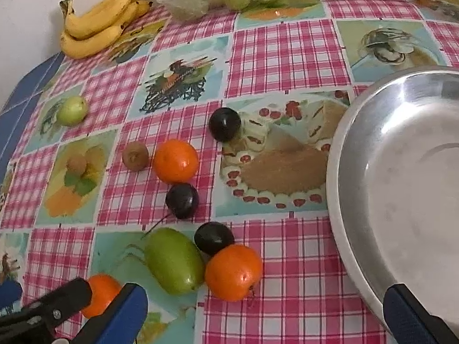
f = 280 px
Query: Which vertical edge of the picture, left or right, is nearest to the steel bowl at (x=455, y=196)?
(A) right (B) left
Result: A
Query: Should a centred tool travel away from or towards the left side of the frame to grab the steel bowl at (x=455, y=196)?
(A) towards (B) away from
Result: B
